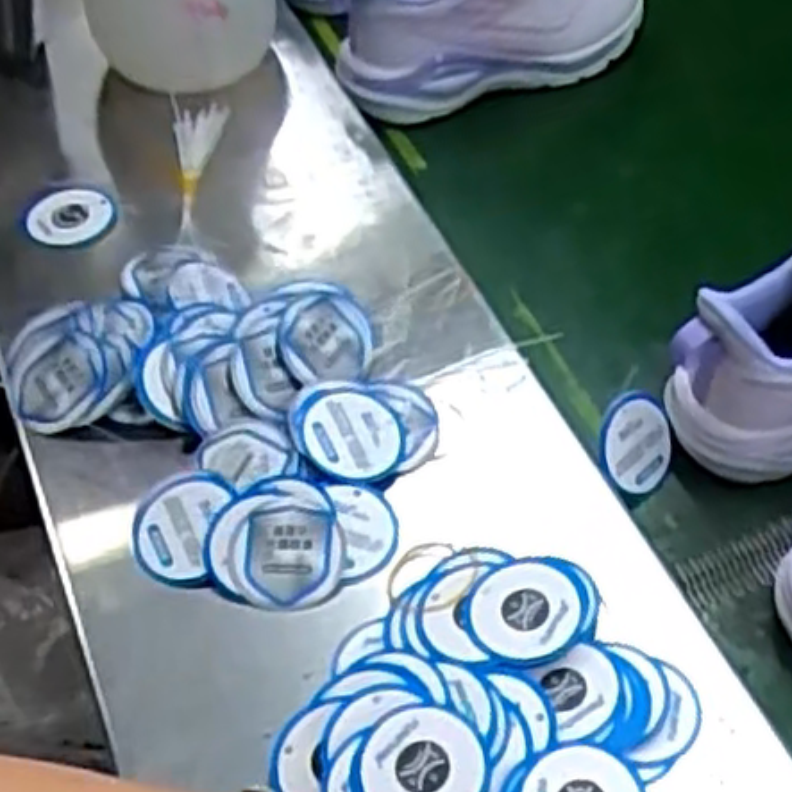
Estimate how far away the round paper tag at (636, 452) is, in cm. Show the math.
Endpoints: (637, 390), (636, 501)
Actual span ≈ 5.3 cm
Span in the image = √((637 − 636)² + (501 − 390)²) = 111 px
Focal length ≈ 1220 px
Distance = focal length × actual span ÷ span in the image = 1220 × 5.3 ÷ 111 = 58.3 cm
